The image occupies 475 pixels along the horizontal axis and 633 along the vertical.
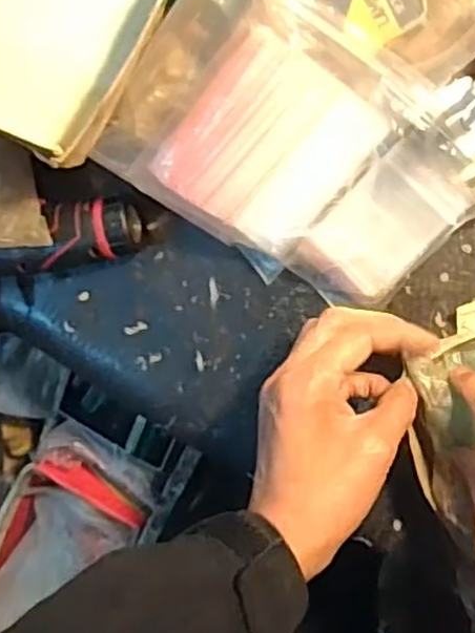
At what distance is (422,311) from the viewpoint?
18.55 inches

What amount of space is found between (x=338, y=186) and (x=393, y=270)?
0.068 m

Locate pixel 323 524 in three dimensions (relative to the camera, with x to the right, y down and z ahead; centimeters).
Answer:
(4.6, 10.5, 37.9)

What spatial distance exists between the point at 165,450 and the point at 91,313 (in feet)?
0.512

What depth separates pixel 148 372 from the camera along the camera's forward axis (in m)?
0.534

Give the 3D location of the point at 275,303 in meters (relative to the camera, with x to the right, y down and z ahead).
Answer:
(0.028, -0.010, 0.499)

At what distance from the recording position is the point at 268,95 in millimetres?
420

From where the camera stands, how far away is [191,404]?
0.527 m

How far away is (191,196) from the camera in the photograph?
0.448 meters

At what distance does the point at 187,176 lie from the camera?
0.442 meters

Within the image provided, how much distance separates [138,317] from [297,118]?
19.1 cm

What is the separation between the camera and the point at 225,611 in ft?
1.167

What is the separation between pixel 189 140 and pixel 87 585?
0.794 ft

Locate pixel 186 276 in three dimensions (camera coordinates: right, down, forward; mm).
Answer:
(-33, -30, 513)

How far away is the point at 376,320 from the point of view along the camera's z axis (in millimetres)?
413

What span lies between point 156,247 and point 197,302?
49 mm

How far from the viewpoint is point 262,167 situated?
43.8cm
